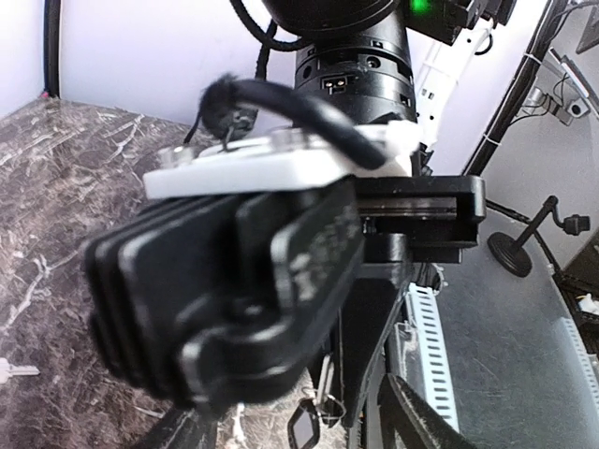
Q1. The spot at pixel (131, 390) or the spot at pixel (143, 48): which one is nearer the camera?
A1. The spot at pixel (131, 390).

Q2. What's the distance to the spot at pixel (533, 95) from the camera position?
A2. Roughly 48.9 centimetres.

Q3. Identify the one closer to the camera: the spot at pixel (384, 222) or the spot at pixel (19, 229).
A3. The spot at pixel (384, 222).

